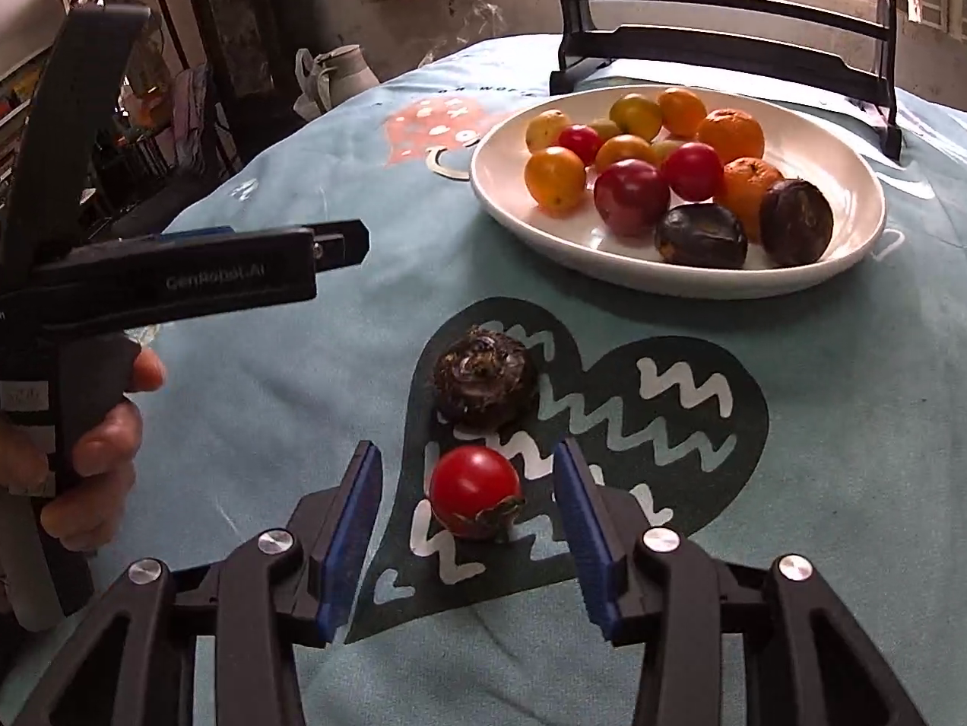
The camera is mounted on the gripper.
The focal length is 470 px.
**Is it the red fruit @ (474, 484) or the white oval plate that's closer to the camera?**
the red fruit

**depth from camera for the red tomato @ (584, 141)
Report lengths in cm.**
about 26cm

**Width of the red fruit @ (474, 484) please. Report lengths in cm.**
about 3cm

